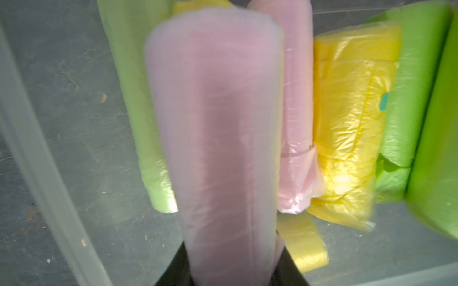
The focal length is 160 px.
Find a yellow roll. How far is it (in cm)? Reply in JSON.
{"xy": [356, 53], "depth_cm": 9.7}
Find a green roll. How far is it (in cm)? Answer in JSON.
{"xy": [418, 68], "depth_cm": 10.5}
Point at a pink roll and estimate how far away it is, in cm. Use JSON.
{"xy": [301, 175], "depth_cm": 11.0}
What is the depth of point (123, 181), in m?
0.163
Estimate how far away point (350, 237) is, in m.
0.210
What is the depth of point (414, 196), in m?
0.125
